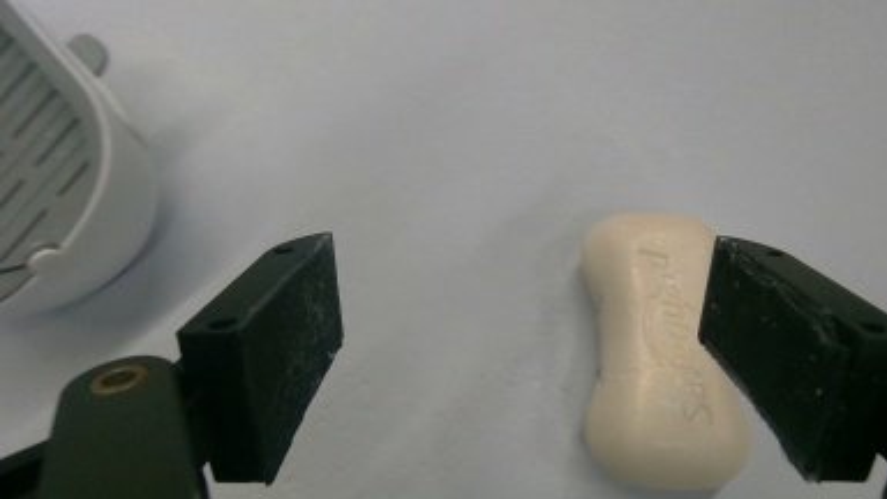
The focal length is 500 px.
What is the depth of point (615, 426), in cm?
15.2
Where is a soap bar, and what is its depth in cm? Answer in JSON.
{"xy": [659, 356], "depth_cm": 15.4}
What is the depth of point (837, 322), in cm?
7.3
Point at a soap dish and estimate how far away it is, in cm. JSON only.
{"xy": [56, 197], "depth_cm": 17.2}
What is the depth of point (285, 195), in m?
0.208
